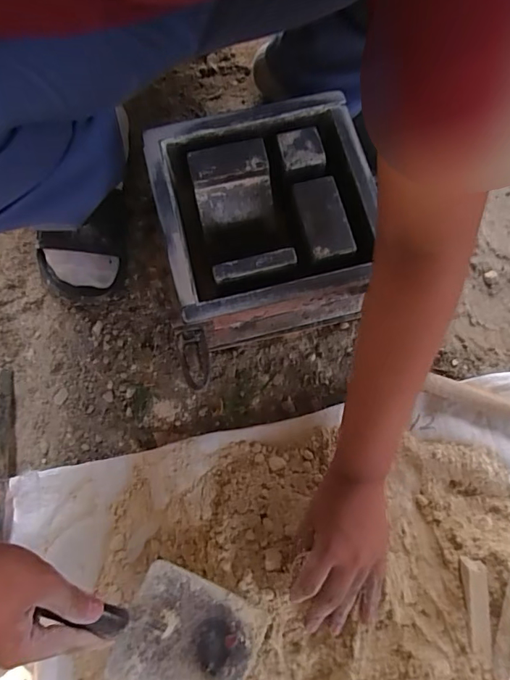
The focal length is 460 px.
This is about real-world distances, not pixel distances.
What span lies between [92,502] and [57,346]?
0.669 feet

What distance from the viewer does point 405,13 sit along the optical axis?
31.7cm

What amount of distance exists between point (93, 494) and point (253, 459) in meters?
0.195

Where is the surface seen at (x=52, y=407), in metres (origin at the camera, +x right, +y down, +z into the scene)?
(-0.259, 0.087, 0.593)

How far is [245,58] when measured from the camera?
69.8 cm

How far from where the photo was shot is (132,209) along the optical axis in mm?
639

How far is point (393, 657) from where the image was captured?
18.81 inches

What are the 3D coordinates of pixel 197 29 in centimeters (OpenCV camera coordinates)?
(-5.5, -29.8, 44.5)

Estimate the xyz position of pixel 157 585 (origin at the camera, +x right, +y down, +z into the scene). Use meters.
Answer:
(-0.098, 0.246, 0.464)

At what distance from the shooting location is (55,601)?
1.153 feet

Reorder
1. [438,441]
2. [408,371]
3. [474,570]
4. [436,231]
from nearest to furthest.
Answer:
[436,231]
[408,371]
[474,570]
[438,441]

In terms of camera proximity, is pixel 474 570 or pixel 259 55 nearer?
pixel 474 570

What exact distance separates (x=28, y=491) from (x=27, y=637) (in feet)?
0.821

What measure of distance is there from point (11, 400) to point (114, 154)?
335 millimetres

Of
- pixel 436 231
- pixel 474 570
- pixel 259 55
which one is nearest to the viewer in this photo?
pixel 436 231

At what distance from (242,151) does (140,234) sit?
0.628 ft

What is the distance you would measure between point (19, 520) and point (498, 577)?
535 mm

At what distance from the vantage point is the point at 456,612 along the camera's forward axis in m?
0.478

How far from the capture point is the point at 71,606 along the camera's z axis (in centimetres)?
36.2

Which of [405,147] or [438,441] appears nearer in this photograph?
[405,147]

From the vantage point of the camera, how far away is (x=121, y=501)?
1.804 feet

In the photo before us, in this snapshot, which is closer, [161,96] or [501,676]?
[501,676]

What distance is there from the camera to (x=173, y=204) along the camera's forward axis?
0.519m
